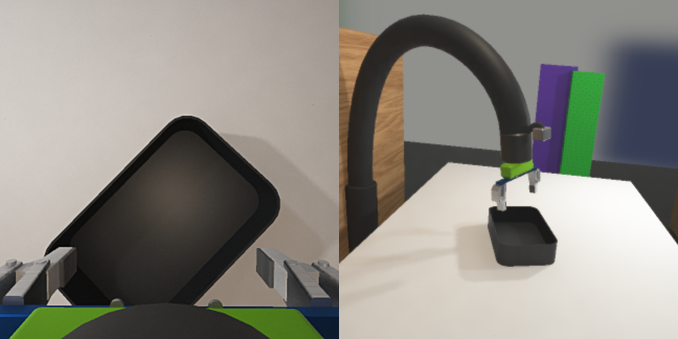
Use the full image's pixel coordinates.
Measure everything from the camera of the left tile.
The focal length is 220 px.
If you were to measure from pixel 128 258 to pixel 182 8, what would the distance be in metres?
0.29

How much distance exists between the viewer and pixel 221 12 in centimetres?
25.6

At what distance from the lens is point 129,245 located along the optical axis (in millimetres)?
235

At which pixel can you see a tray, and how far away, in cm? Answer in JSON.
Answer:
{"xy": [168, 221], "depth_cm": 23.6}

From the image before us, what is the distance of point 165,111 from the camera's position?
0.817 ft

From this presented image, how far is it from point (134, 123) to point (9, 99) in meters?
0.15

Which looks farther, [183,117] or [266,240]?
[266,240]

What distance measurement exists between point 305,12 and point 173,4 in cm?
14.8

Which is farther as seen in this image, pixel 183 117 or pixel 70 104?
pixel 70 104

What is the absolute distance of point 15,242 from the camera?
0.24 m

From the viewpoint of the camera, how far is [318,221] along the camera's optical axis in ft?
0.77

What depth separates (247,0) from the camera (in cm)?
25.7

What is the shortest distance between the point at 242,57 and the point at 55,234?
284 mm

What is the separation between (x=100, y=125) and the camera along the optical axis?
9.83 inches

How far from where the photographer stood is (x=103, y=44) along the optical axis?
0.26 meters

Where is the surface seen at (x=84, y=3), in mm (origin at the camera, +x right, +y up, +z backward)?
(-101, 197, -262)

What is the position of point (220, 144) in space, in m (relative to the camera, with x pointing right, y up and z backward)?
(0.047, 0.023, -0.208)
